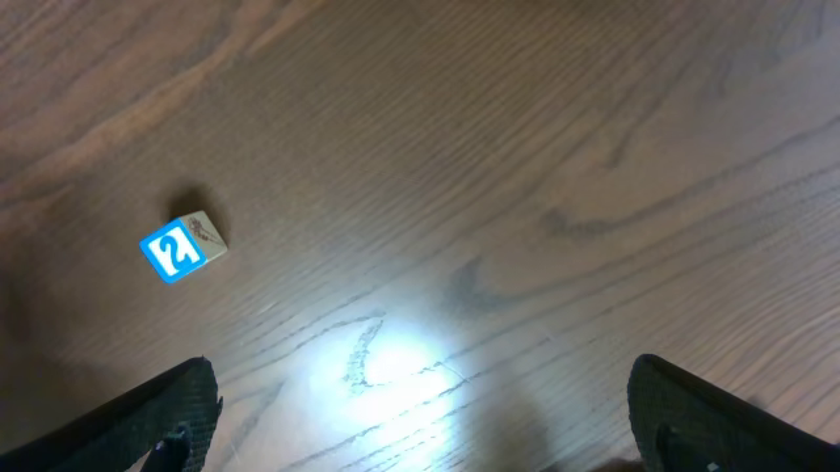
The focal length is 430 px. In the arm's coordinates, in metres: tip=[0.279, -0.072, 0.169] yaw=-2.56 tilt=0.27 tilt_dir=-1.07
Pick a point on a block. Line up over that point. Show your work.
Block: at (185, 244)
Going straight down, the gripper lands at: (411, 243)
Error right in the image ≈ -0.129 m
Error up in the image ≈ 0.004 m
Image right, in the arm's axes = (cos(yaw), sin(yaw)) = (cos(-2.56), sin(-2.56)) = (-0.836, -0.549)
Image up, in the arm's axes = (-sin(yaw), cos(yaw)) = (0.549, -0.836)
Move = error right · image right + error up · image up = -0.129 · (-0.836, -0.549) + 0.004 · (0.549, -0.836) = (0.110, 0.067) m
Target = tip + move = (0.279, -0.072) + (0.110, 0.067) = (0.389, -0.005) m
Distance to move = √(0.110² + 0.067²) = 0.129 m
Lined up to begin with (within 0.02 m)? 0.129 ≥ 0.02, so no
